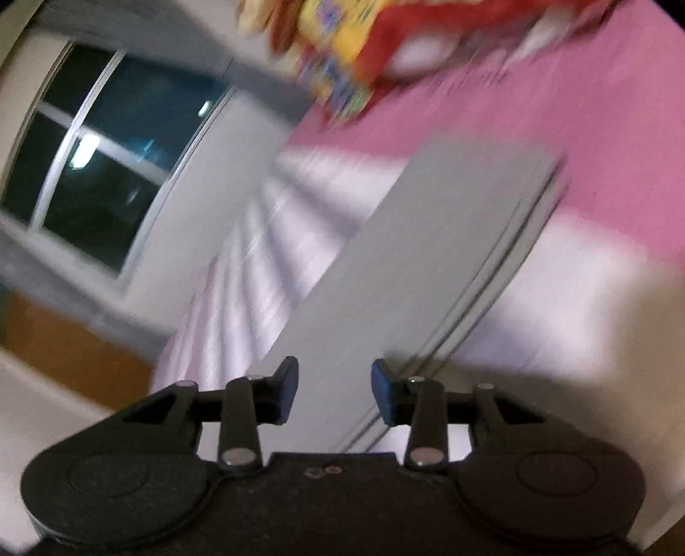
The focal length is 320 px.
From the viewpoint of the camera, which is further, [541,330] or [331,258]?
[331,258]

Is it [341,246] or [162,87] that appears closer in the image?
[341,246]

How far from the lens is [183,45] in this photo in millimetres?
1343

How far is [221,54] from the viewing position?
4.779ft

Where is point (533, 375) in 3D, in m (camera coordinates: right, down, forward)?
(0.092, 0.039, 0.124)

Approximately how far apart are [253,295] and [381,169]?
30.1 cm

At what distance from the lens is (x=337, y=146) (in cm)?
54.7

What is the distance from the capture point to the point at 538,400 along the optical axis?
116mm

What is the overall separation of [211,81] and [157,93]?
1.213ft

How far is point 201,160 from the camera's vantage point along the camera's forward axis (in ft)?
5.816

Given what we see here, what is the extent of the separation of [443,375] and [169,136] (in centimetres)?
216.4

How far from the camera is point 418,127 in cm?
32.8

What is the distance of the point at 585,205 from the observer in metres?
0.130

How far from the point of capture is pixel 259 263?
591 millimetres

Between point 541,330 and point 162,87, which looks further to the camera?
point 162,87

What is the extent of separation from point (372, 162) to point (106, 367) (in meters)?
2.542

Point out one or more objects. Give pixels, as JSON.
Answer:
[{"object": "pants", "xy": [428, 257]}]

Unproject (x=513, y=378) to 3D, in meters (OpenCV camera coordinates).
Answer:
(0.085, 0.041, 0.131)
